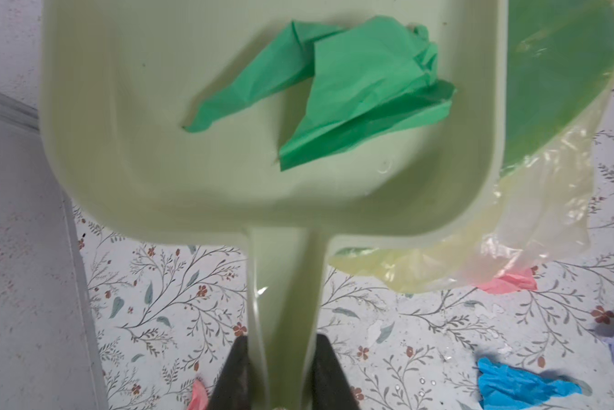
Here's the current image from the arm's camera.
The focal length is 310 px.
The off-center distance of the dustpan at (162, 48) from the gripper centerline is 37 millimetres to the left.
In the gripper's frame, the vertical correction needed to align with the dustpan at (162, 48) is 78 millimetres up.
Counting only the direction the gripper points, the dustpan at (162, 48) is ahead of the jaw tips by 48 millimetres.
